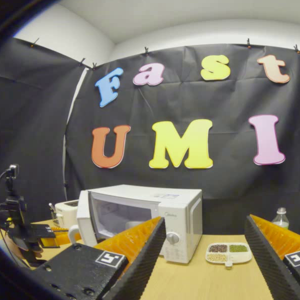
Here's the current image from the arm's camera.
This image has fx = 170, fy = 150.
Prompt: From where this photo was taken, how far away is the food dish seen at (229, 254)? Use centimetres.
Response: About 40.4 centimetres from the camera.

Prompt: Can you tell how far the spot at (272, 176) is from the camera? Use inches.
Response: It's about 23.0 inches away.

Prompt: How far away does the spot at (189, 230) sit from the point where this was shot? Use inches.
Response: The depth is 16.7 inches.

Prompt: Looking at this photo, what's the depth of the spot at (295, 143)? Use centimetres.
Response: It's about 54.5 centimetres away.

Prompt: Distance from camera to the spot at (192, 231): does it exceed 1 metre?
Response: Nope.

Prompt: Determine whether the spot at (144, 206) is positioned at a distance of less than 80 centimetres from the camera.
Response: Yep.

